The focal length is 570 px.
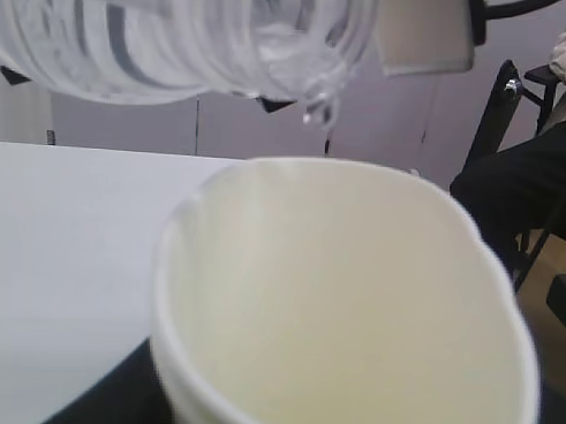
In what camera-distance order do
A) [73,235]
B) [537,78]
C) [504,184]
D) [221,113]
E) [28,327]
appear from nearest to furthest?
[28,327] < [73,235] < [504,184] < [537,78] < [221,113]

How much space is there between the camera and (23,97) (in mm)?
1303

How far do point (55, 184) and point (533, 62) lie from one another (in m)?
1.698

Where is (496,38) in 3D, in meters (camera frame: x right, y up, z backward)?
(0.648, 0.528, -1.702)

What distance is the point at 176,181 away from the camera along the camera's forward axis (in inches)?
18.75

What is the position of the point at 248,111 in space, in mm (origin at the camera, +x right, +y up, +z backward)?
(-97, 283, -1593)

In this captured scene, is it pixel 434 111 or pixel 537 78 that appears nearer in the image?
pixel 537 78

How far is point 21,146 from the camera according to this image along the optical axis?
49.7cm

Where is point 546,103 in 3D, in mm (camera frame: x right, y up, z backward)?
(640, 264, -1354)

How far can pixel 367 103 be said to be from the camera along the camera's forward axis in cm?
169.7

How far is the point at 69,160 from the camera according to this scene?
1.592ft

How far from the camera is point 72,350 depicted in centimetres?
30.0

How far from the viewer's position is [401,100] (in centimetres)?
172.8

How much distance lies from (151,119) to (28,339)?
1.302m

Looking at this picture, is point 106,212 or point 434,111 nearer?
point 106,212

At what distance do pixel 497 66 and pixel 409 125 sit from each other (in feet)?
1.062

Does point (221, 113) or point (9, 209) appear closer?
point (9, 209)

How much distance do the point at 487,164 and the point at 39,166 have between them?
834mm

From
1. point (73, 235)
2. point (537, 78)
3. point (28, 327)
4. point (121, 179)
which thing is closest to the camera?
point (28, 327)

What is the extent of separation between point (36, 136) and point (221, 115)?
1.540 feet

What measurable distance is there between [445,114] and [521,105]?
0.252 metres

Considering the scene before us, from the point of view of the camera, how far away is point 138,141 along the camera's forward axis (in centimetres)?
156.9

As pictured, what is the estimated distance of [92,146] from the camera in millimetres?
1529
